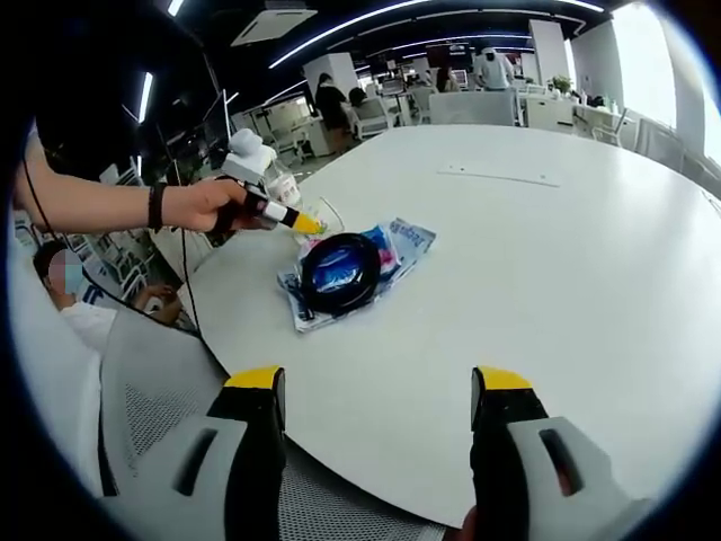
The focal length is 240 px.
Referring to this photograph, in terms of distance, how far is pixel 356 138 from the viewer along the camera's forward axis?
314.2 centimetres

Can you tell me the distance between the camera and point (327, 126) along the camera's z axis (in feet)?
10.556

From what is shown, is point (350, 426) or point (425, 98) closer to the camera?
point (350, 426)

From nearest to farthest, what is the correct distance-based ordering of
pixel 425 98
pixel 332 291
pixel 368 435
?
pixel 368 435, pixel 332 291, pixel 425 98

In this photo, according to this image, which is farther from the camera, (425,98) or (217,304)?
(425,98)

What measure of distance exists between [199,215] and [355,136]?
3.419m

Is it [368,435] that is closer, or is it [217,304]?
[368,435]

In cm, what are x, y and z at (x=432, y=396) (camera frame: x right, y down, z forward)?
(5.4, 11.8, 18.4)

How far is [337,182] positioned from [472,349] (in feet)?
1.870

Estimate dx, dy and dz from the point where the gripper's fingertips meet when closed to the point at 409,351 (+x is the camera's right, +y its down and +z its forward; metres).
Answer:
(0.027, 0.032, 0.098)

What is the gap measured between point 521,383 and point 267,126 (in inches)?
229.66

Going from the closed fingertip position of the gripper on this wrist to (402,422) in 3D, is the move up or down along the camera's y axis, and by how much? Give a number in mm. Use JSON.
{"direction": "down", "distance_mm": 82}

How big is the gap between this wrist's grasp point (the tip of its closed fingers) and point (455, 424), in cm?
10.4

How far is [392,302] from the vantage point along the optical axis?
278 millimetres

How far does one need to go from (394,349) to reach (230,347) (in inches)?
9.28

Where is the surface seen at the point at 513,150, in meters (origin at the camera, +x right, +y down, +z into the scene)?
(0.418, -0.336, 0.554)

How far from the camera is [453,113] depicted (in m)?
0.967

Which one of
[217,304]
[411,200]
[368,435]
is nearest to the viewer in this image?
[368,435]

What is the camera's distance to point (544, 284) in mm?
229

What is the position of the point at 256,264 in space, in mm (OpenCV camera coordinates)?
(-227, 1, 429)

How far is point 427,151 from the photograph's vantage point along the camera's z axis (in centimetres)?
66.3

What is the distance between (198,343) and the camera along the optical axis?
0.298 meters

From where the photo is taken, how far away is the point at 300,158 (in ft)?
13.531

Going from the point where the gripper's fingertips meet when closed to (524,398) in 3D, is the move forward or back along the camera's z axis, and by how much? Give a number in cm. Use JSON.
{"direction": "back", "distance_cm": 5.8}

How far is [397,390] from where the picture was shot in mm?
197

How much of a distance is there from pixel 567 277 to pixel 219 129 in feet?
2.808

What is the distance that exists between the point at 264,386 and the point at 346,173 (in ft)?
2.226
